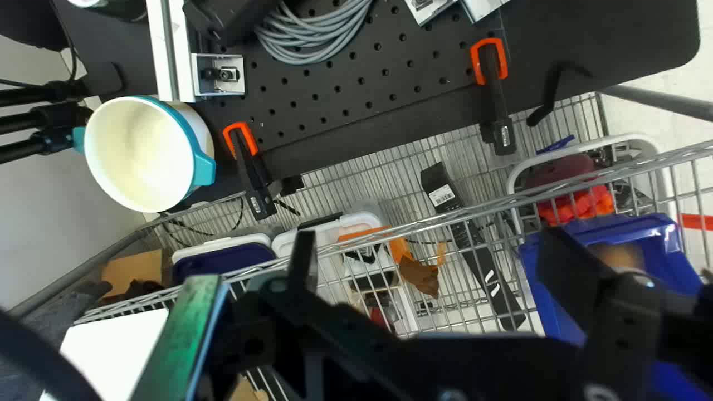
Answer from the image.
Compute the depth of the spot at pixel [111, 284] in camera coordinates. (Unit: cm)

109.7

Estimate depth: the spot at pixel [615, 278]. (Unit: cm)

12.5

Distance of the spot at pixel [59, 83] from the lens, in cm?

48.3

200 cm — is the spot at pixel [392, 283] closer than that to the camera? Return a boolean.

True

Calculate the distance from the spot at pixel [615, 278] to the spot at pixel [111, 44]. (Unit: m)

0.549

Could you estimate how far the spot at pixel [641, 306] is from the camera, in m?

0.104

